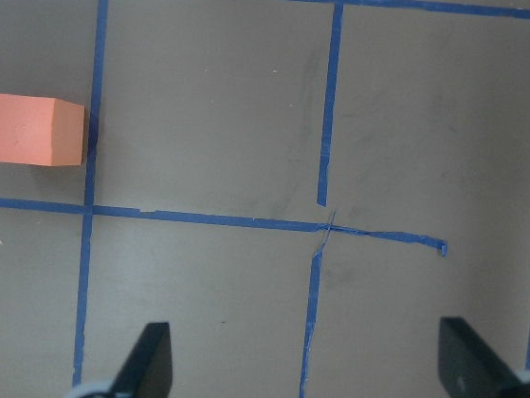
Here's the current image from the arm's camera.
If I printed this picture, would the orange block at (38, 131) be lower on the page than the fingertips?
No.

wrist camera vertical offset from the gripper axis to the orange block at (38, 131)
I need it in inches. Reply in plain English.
Looks like 2.7 in up.

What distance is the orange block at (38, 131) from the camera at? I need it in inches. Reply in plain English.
Somewhere near 15.7 in.

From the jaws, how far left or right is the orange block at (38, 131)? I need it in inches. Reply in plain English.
About 8.8 in left.

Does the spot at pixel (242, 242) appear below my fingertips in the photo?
No.

